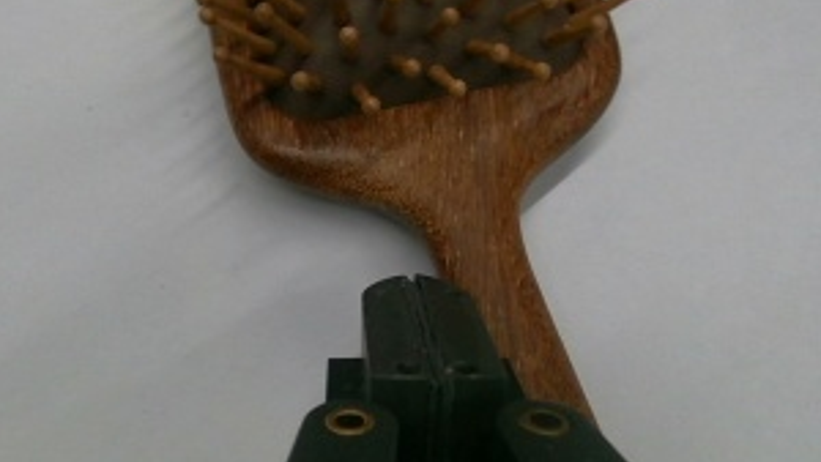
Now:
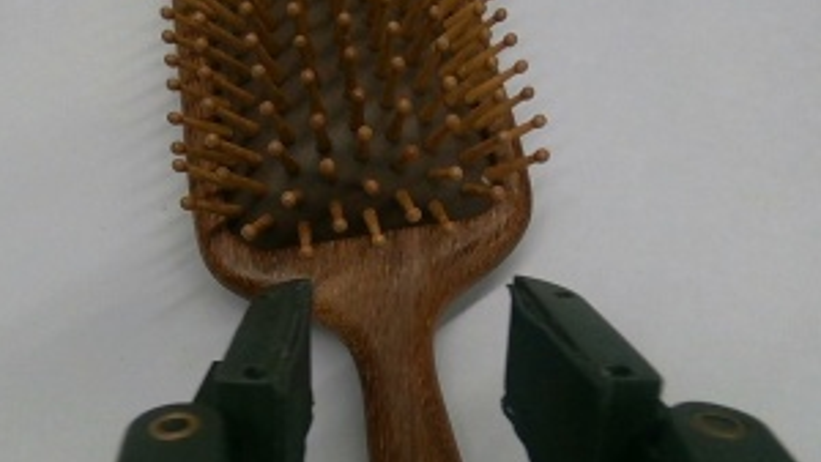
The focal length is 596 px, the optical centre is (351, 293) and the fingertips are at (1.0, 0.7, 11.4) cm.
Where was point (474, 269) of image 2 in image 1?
[562, 134]
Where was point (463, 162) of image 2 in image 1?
[544, 4]
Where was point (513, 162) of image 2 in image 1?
[601, 4]
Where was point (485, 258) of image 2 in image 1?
[574, 121]
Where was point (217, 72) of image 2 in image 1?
out of view
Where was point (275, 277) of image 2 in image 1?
[327, 152]
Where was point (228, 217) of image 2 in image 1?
[267, 85]
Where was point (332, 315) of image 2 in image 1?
[398, 192]
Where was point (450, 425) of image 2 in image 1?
[547, 307]
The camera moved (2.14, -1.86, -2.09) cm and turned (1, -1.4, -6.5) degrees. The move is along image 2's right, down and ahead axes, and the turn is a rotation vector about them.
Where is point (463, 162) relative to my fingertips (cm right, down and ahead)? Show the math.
Match in image 1: (544, 4)
Lens distortion: small
With the camera's turn undone = (544, 4) rotated by (-1, 1.4, 6.5) degrees = (590, 39)
Disparity in x = 590 - 463 = 127 px
Pixels from centre = 590 - 351 = 239 px
Depth = (focal length * move right - pixels from centre * move ahead) / disparity = (596 * 2.14 - 239 * (-2.09)) / 127 = (1275.44 - (-499.51)) / 127 = 1774.95 / 127 = 14.0 cm
Right of the camera = (x - centre x) * depth / focal length = (463 - 351) * 14.0 / 596 = 2.6 cm
Down from the camera = (y - centre y) * depth / focal length = (162 - 293) * 14.0 / 596 = -3.1 cm
Offset = (right, down, depth) - fingertips = (2.6, -3.1, 14.0) - (1.0, 0.7, 11.4) = (1.6, -3.8, 2.6) cm
If I closed now, would that point be between the fingertips? no
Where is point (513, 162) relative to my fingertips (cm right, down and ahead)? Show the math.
Match in image 1: (601, 4)
Lens distortion: small
With the camera's turn undone = (601, 4) rotated by (-1, 1.4, 6.5) degrees = (647, 45)
Disparity in x = 647 - 513 = 134 px
Pixels from centre = 647 - 351 = 296 px
Depth = (focal length * move right - pixels from centre * move ahead) / disparity = (596 * 2.14 - 296 * (-2.09)) / 134 = (1275.44 - (-618.64)) / 134 = 1894.08 / 134 = 14.1 cm
Right of the camera = (x - centre x) * depth / focal length = (513 - 351) * 14.1 / 596 = 3.8 cm
Down from the camera = (y - centre y) * depth / focal length = (162 - 293) * 14.1 / 596 = -3.1 cm
Offset = (right, down, depth) - fingertips = (3.8, -3.1, 14.1) - (1.0, 0.7, 11.4) = (2.8, -3.8, 2.7) cm
If I closed now, would that point be between the fingertips? no
